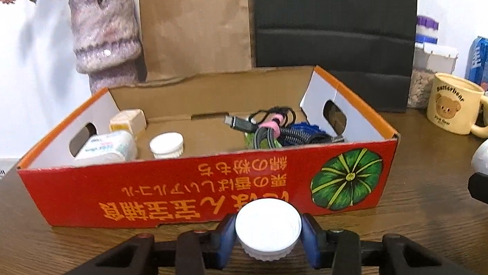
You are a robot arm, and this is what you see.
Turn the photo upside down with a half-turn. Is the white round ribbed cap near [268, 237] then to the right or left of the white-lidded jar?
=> Left.
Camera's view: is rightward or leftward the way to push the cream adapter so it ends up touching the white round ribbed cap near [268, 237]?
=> Rightward.
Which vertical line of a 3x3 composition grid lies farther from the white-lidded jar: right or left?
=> Right.
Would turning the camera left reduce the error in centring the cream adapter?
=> Yes.
